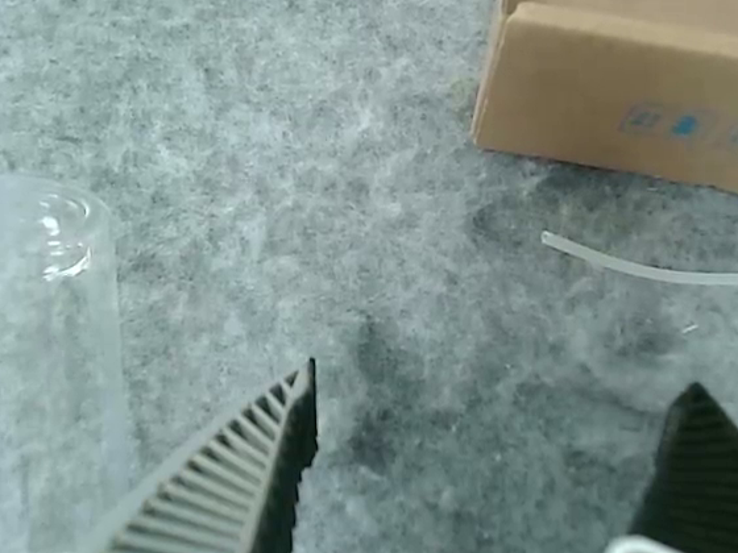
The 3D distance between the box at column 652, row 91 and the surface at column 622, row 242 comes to 4.2 cm.
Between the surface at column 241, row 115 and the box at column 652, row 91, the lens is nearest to the box at column 652, row 91.
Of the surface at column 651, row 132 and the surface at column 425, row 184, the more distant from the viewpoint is the surface at column 425, row 184.
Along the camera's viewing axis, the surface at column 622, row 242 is 14.7 cm out.
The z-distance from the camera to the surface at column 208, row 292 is 15.6 cm.
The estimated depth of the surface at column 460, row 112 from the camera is 16.0 cm.
